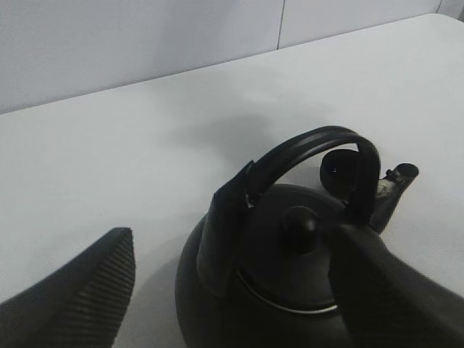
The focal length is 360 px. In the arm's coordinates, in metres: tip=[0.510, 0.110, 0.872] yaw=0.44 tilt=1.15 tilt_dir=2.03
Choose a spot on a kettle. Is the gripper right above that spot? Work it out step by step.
Kettle: at (287, 264)
Where the gripper would land: (233, 335)
Offset right in the picture ≈ 0.029 m
Offset up in the picture ≈ 0.028 m
Picture right, in the arm's axes = (cos(yaw), sin(yaw)) = (cos(0.44), sin(0.44)) = (0.905, 0.426)
Picture up, in the arm's axes = (-sin(yaw), cos(yaw)) = (-0.426, 0.905)
Move = offset right * picture right + offset up * picture up = 0.029 * (0.905, 0.426) + 0.028 * (-0.426, 0.905) = (0.014, 0.038) m
New position = tip + move = (0.510, 0.110) + (0.014, 0.038) = (0.524, 0.148) m
Length of the move = sqrt(0.014^2 + 0.038^2) = 0.040 m
Lined up (within 0.02 m)? 0.040 >= 0.02, so no
